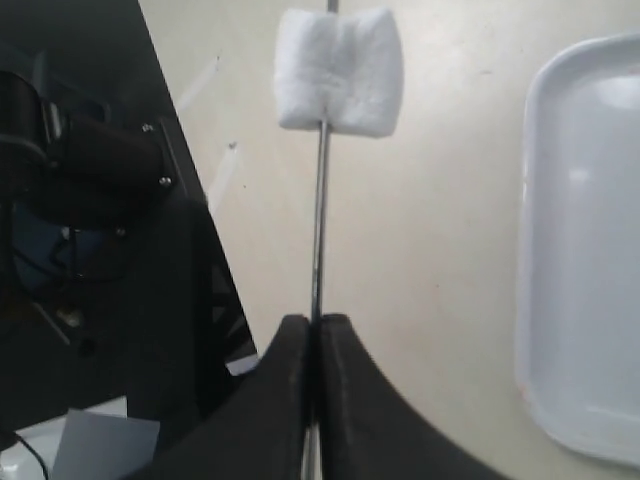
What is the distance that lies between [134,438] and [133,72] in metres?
1.651

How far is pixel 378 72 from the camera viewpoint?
103 mm

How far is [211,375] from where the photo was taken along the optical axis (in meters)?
0.470

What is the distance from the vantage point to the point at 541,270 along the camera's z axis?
23.7cm

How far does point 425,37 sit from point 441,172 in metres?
0.097

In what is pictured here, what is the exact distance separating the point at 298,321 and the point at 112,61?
1945mm

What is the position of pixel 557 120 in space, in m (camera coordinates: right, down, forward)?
(0.121, -0.050, 0.253)

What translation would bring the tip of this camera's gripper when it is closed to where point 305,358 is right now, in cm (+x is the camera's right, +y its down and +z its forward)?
(-0.2, -0.5, -2.6)

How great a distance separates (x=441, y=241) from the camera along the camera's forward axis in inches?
10.96

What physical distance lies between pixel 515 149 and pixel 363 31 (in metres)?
0.188

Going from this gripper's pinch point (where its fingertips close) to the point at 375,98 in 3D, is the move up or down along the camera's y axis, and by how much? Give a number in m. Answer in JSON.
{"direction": "up", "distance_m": 0.057}

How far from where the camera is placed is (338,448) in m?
0.067

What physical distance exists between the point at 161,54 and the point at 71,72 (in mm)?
1417

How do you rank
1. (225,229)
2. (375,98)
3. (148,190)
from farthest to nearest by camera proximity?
1. (148,190)
2. (225,229)
3. (375,98)

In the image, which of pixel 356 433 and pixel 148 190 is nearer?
pixel 356 433

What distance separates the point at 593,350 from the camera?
0.219 meters

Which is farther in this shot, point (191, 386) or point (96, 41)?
point (96, 41)

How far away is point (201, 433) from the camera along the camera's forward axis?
69 mm

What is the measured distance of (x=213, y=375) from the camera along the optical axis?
471 millimetres

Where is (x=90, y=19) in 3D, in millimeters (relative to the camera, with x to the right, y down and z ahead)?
(-787, -690, 1718)

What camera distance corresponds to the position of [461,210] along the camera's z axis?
0.276m

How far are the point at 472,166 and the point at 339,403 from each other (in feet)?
0.734

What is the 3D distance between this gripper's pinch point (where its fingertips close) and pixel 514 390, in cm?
15.6

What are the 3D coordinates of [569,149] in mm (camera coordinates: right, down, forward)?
(124, -35, 246)

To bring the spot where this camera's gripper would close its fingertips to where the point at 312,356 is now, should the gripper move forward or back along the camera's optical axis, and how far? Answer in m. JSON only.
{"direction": "back", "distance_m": 0.018}

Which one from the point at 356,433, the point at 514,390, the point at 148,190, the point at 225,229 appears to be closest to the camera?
the point at 356,433

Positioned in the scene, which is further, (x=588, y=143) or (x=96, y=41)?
(x=96, y=41)
